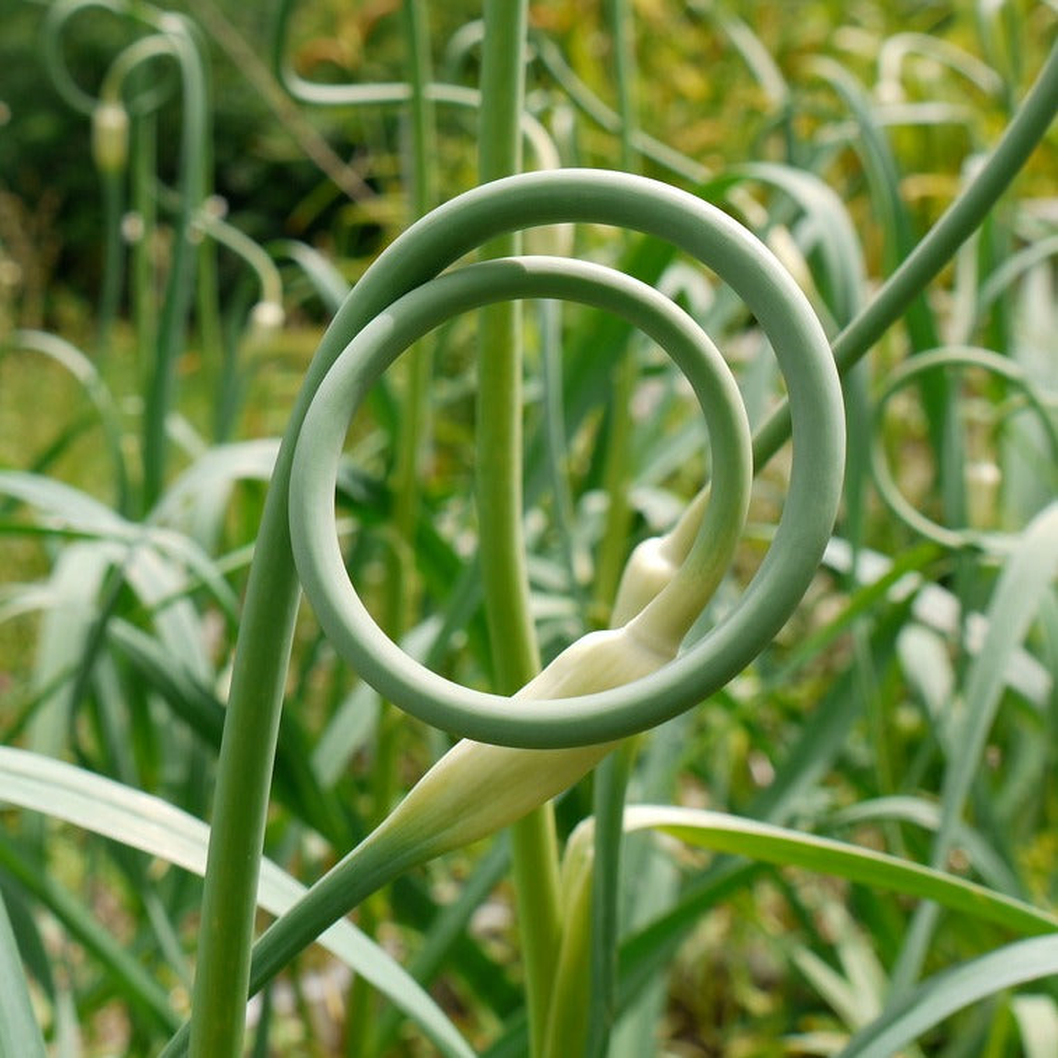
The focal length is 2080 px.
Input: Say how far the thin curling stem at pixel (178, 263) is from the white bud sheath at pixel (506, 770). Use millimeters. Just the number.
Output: 414
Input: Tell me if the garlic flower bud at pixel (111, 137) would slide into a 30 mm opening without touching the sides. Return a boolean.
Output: true
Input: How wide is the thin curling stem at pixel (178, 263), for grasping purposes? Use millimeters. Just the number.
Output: 7
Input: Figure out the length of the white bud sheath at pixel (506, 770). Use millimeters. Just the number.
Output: 49
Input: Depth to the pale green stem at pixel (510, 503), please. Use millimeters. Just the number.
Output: 385
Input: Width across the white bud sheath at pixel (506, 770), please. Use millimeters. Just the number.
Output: 16
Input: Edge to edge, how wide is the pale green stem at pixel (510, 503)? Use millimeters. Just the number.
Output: 8
